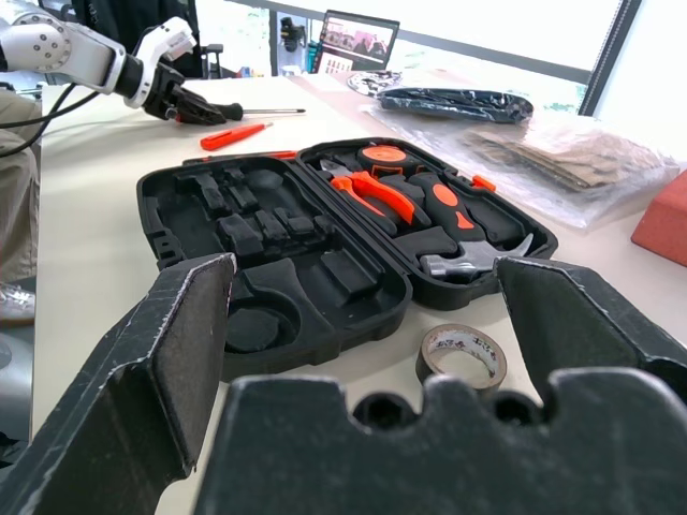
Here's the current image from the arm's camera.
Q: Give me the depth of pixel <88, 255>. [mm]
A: 326
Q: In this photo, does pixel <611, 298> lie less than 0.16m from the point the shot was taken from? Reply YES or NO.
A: YES
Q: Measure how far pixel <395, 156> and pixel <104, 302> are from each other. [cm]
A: 30.9
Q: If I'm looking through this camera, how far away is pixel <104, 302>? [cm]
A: 28.8
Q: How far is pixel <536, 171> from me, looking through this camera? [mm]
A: 514
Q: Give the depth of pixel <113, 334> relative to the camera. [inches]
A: 2.5
